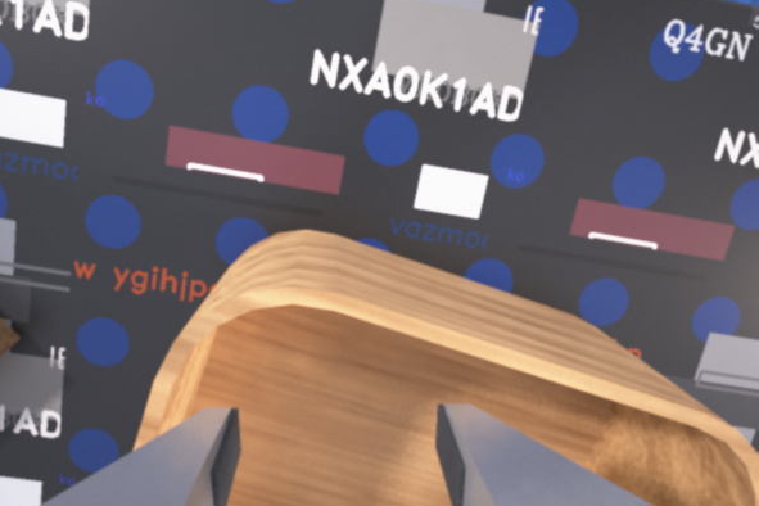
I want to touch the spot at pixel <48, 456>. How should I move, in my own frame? left 12.1 cm; down 7.0 cm; forward 8.0 cm
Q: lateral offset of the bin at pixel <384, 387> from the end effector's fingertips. right 1.9 cm
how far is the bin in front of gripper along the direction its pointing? 8.1 cm
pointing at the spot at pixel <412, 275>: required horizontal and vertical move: right 2.6 cm; up 1.6 cm
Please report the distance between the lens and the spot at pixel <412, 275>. 17.0 cm
